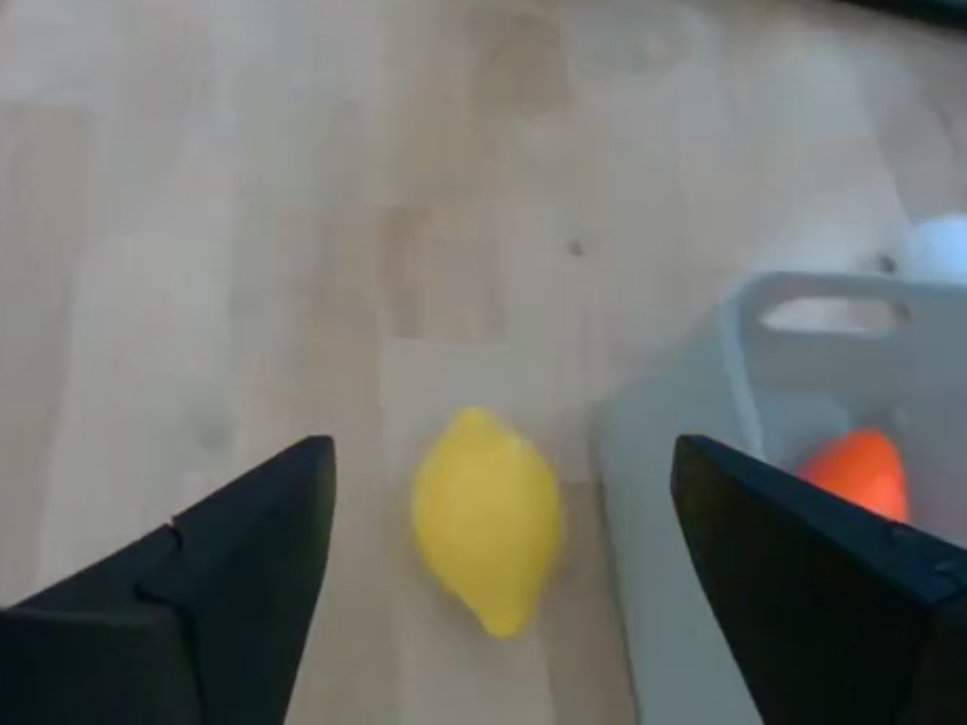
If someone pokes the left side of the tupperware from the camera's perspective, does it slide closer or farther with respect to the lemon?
farther

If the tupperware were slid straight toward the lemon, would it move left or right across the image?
left

